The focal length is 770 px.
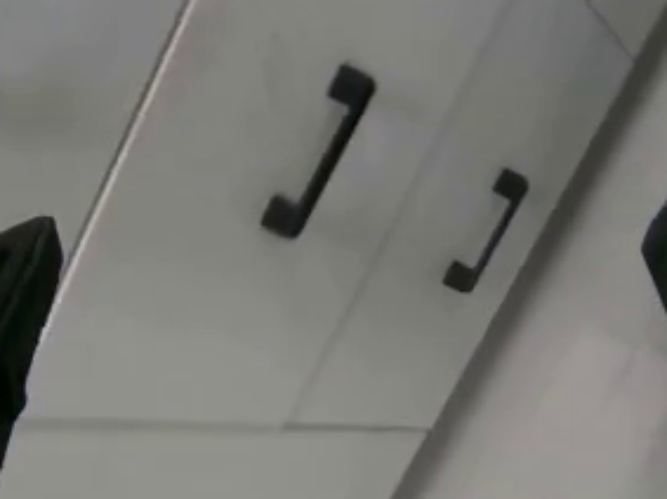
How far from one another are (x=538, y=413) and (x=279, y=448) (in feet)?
1.044

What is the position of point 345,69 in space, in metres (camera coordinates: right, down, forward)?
(0.006, -0.097, 0.424)

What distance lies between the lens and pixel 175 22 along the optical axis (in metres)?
0.350

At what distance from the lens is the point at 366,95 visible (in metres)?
0.436

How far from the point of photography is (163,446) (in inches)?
17.53

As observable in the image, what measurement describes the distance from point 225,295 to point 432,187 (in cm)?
17.5

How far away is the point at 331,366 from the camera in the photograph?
1.718 feet

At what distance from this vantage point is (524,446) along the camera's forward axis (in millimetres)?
730

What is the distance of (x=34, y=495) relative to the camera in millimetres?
394

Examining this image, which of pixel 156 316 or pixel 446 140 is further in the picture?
pixel 446 140

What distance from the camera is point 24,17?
30.5cm

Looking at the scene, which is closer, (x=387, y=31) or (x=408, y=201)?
(x=387, y=31)

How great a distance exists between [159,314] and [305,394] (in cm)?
14.7

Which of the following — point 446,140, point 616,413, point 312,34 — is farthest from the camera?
point 616,413

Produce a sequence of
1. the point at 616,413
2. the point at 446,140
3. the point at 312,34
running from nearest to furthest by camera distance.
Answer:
1. the point at 312,34
2. the point at 446,140
3. the point at 616,413

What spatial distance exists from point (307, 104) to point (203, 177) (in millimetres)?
72

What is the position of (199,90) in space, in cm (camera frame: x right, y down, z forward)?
(-6.5, -7.6, 37.1)

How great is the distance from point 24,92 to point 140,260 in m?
0.103

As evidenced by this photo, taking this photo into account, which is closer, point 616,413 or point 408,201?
point 408,201

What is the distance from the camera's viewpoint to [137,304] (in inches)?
15.53

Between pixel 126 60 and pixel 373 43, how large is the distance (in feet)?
0.495

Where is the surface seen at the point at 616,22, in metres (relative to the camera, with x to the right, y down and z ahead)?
(0.208, -0.167, 0.584)

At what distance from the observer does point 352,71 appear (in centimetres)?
42.7
